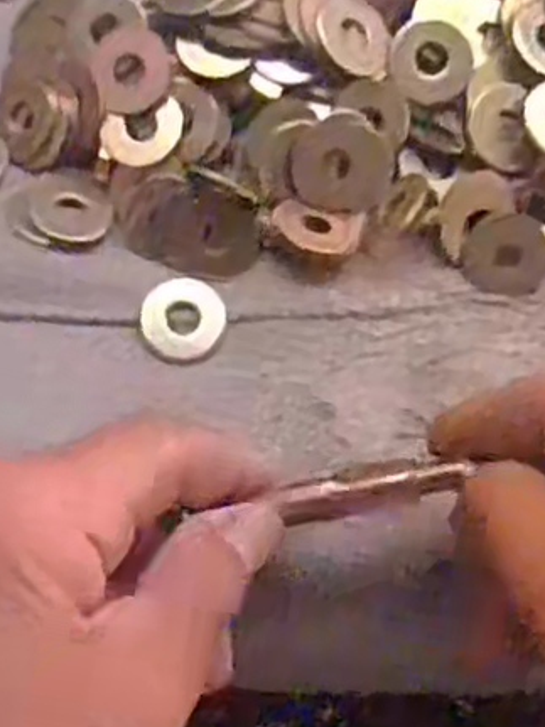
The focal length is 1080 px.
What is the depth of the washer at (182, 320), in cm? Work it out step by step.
Opposite edges: (137, 320), (227, 320)
True size ≈ 2.2 cm
Apparent size = 227 - 137 = 90 px
Distance from the camera = focal length * true size / apparent size = 1080 * 2.2 / 90 = 26.4 cm
